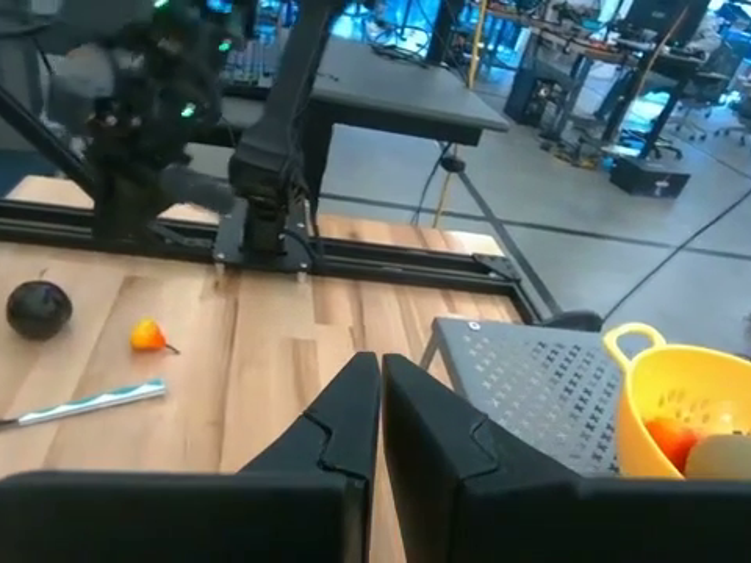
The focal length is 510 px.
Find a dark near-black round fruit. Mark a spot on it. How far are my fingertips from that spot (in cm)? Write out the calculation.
Where the fingertips would meet: at (388, 370), depth ~ 10.9 cm
Dark near-black round fruit: at (39, 307), depth ~ 49.1 cm
Ahead = object depth - fingertip depth = 49.1 - 10.9 = 38.2 cm
Right of the fingertips ~ -30.2 cm
Down from the fingertips ~ 0.4 cm
Straight-line distance = sqrt(ahead**2 + right**2 + down**2) = sqrt(38.2**2 + (-30.2)**2 + 0.4**2) = 48.7 cm
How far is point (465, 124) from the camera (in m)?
1.000
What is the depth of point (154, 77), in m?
0.352
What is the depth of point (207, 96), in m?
0.396
